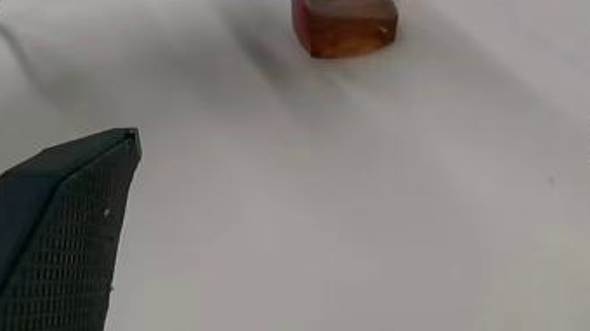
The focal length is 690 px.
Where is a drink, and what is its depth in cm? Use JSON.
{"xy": [351, 19], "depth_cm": 38.0}
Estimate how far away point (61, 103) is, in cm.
36.0
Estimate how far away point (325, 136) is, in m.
0.343
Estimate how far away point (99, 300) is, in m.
0.085
